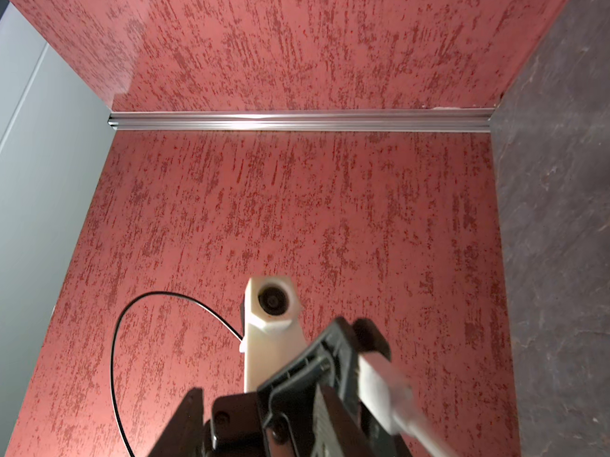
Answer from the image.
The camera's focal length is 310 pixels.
In camera coordinates, pixel x=181, y=14 has a depth of 54.2 centimeters.
The picture puts pixel x=107, y=233 at a depth of 71.7 centimeters.
Of pixel x=554, y=441 and pixel x=80, y=279, the camera is closer to pixel x=554, y=441.
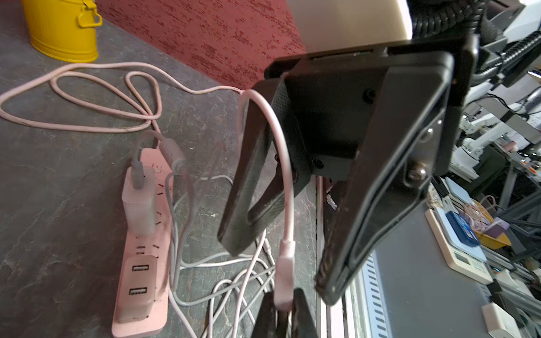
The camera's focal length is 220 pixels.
In camera coordinates, pixel x=117, y=74 has a depth of 46.5 centimeters.
The picture puts pixel x=316, y=169 at a depth of 15.0 centimeters.
Of pixel x=357, y=195 and pixel x=112, y=205, the camera is closer to pixel x=357, y=195.
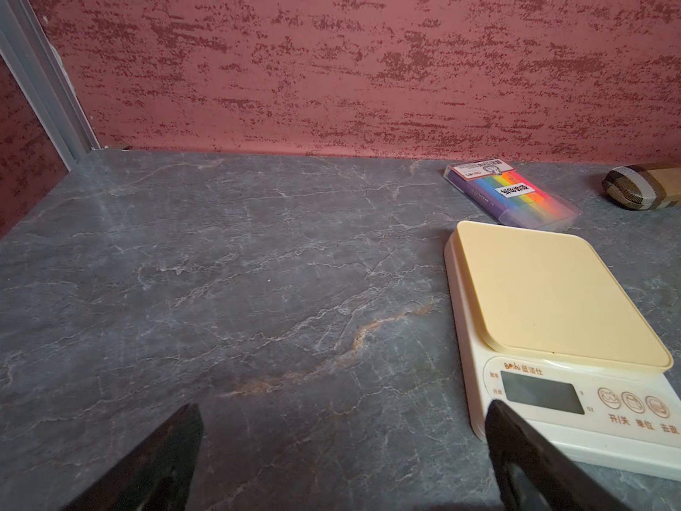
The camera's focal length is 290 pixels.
In camera coordinates, pixel x=101, y=412 has a depth of 17.1 centimeters.
The picture puts pixel x=324, y=489 at a depth of 15.5 centimeters.
Of pixel x=640, y=104 and pixel x=30, y=331, the camera is closer to pixel x=30, y=331.
